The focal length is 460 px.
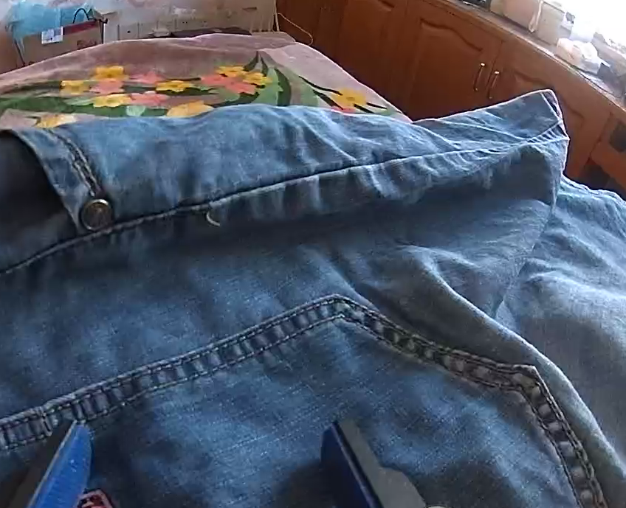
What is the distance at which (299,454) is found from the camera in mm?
114

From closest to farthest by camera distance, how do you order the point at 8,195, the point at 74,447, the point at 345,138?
the point at 74,447
the point at 8,195
the point at 345,138

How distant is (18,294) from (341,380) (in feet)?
0.34

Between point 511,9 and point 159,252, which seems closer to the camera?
point 159,252

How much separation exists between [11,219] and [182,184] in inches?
2.30

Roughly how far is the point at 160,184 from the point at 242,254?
3.9cm

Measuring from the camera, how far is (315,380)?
136 millimetres

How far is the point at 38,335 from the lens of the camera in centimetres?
11.8

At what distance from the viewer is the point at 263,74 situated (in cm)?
105.9

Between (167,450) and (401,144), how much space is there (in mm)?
170

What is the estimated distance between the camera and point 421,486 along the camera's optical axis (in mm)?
109

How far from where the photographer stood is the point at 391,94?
1666mm

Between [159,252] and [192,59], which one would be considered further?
[192,59]

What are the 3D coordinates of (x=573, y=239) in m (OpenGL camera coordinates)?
(0.158, 0.014, -0.240)

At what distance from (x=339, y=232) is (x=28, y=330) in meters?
0.12

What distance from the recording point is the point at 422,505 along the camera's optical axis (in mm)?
78

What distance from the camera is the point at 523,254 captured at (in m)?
0.21

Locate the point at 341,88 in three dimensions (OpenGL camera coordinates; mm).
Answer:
(86, 416, -1093)

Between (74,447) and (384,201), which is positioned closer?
(74,447)

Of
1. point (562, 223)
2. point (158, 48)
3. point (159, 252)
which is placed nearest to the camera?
point (159, 252)

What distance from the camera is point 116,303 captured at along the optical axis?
0.438 ft

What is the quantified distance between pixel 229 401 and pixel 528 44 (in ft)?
4.63

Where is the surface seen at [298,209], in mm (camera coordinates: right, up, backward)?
(-5, 17, -179)
